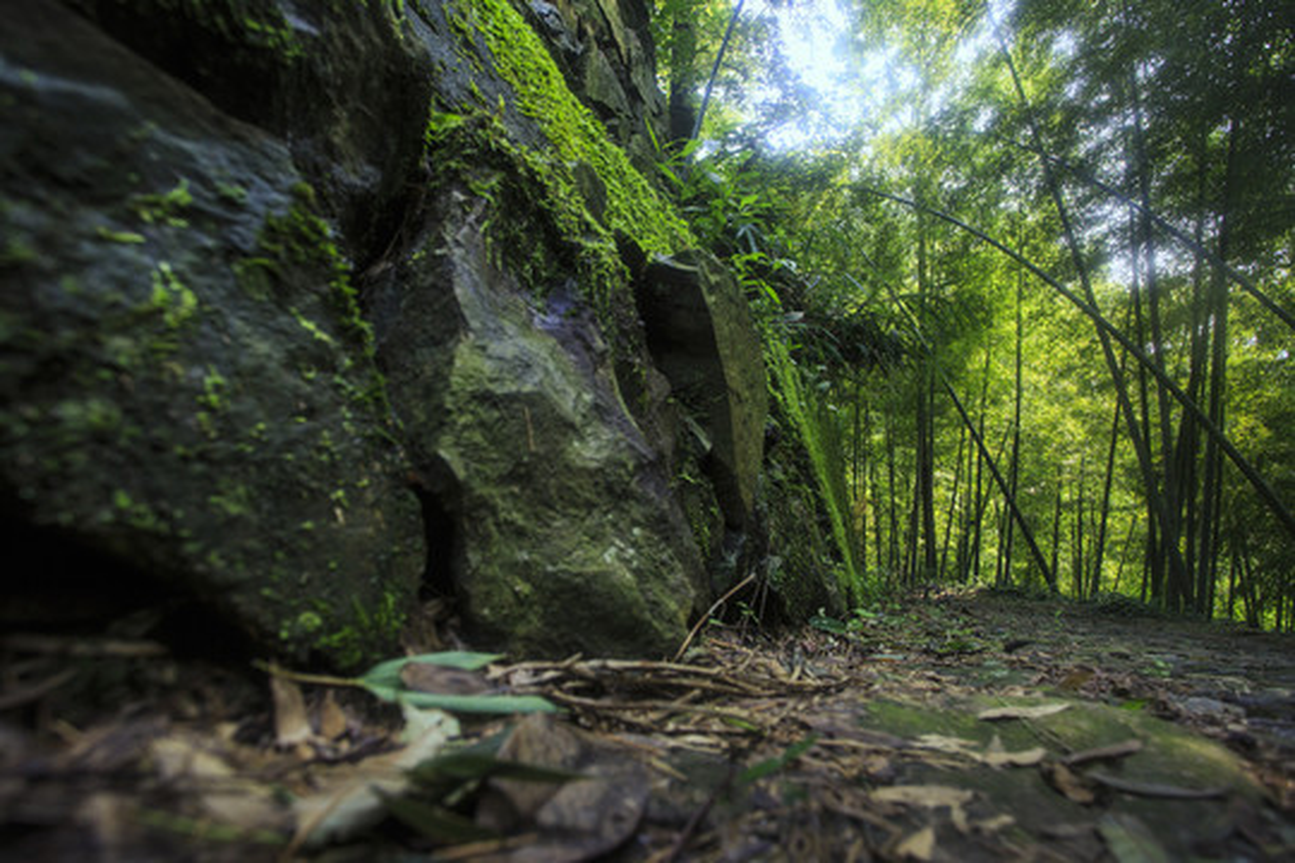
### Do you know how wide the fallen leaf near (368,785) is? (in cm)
3.4

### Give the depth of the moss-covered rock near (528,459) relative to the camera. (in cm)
72.3

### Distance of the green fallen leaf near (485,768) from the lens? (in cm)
43.7

